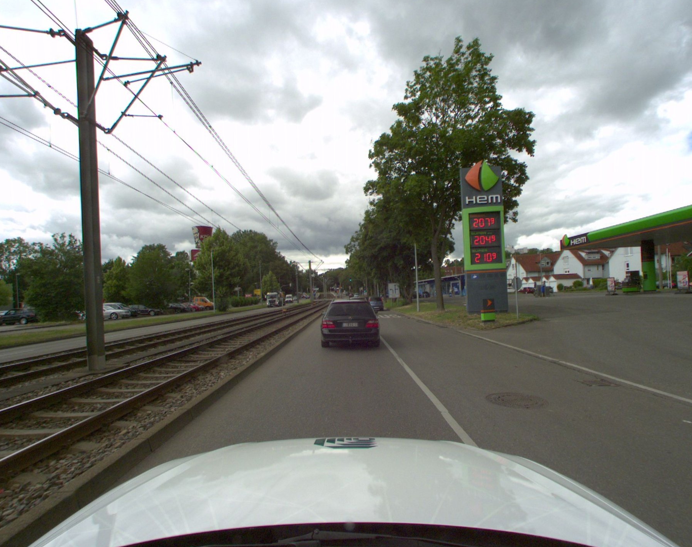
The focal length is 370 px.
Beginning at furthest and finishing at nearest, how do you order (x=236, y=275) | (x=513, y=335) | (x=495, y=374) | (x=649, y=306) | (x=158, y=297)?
(x=236, y=275)
(x=158, y=297)
(x=649, y=306)
(x=513, y=335)
(x=495, y=374)

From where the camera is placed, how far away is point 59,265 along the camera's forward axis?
31.5 metres

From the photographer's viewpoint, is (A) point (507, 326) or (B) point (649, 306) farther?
(B) point (649, 306)

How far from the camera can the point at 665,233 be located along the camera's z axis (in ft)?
94.3

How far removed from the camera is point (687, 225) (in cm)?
2556

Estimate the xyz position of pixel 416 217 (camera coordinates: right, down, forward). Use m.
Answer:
(4.41, -3.47, 23.98)

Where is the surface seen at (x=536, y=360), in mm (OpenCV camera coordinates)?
(4299, 1966, 8436)

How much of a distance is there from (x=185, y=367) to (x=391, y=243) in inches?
1198

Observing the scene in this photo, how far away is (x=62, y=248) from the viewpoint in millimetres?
31250

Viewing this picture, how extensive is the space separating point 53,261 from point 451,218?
1214 inches

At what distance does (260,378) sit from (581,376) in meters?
5.98

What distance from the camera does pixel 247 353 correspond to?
33.0 feet

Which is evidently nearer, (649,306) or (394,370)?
(394,370)

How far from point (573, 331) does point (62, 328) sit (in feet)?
101

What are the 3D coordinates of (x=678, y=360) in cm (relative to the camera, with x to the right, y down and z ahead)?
(664, 173, 749)

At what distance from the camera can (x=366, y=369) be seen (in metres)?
7.78

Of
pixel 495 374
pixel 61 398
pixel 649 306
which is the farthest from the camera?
pixel 649 306

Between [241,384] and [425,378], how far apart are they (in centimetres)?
336

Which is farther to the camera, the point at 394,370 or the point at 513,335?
the point at 513,335

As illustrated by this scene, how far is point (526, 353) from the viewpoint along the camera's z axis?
9343 millimetres

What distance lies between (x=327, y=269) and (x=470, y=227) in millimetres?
42235

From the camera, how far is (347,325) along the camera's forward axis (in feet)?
33.9

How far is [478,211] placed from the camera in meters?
19.3
